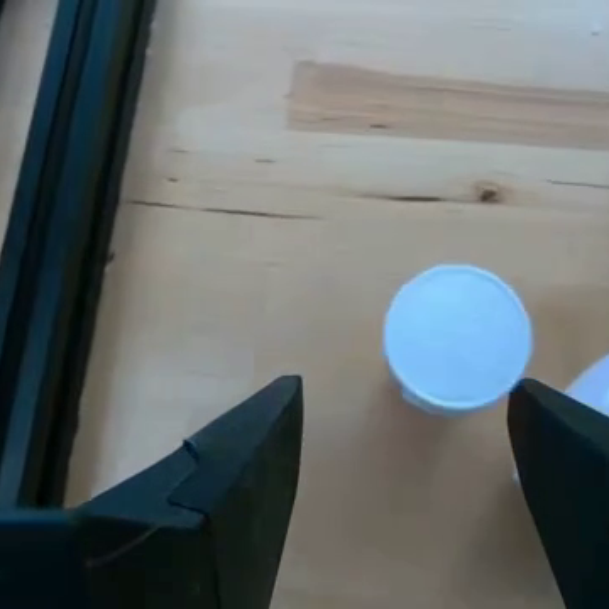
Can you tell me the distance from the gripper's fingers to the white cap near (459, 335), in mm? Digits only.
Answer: 20
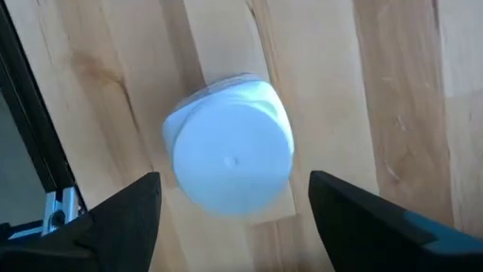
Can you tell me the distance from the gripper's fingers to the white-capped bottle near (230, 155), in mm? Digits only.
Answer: 15
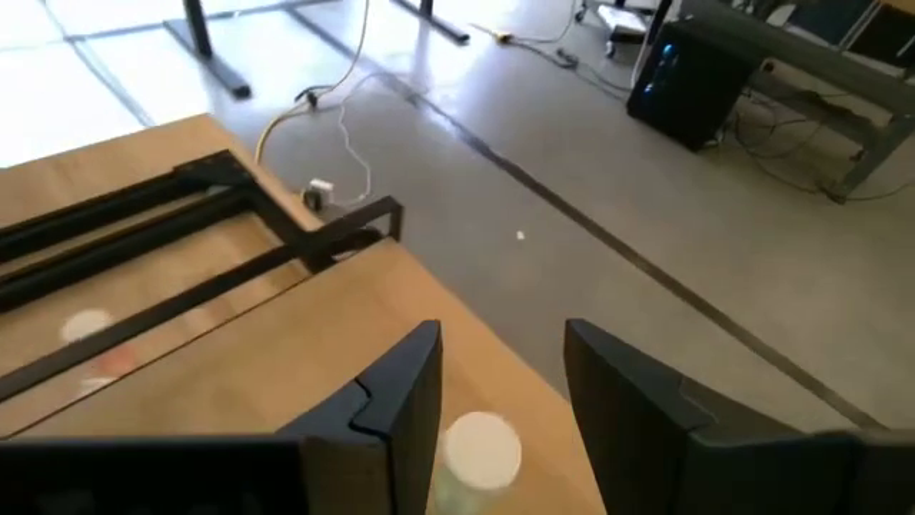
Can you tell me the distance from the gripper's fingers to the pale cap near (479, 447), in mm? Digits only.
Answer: 66
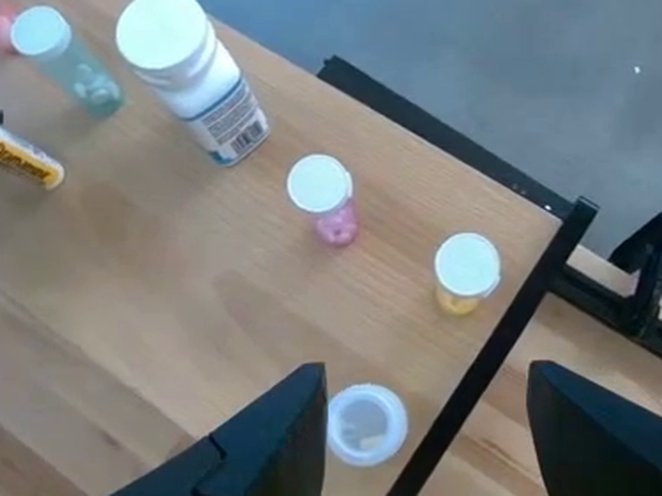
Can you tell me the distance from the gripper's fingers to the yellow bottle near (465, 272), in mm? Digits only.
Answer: 129
